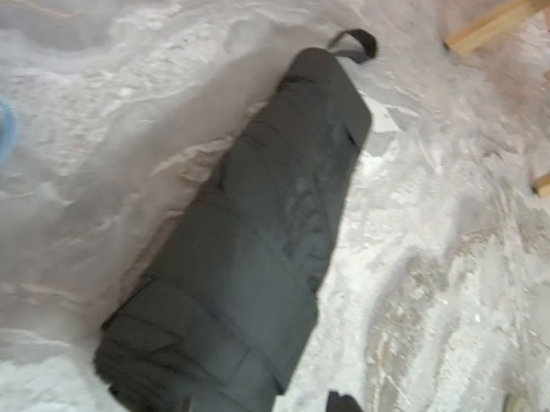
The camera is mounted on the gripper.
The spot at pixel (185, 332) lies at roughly 11.8 cm from the camera.
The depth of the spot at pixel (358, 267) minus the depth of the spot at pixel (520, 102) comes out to -19.4 cm.
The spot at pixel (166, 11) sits 16.0 cm from the camera.
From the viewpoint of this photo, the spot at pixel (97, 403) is 13.0 cm away.
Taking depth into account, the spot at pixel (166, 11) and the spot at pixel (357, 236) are 14.3 cm apart.
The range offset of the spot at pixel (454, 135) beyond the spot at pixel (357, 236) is 8.7 cm.
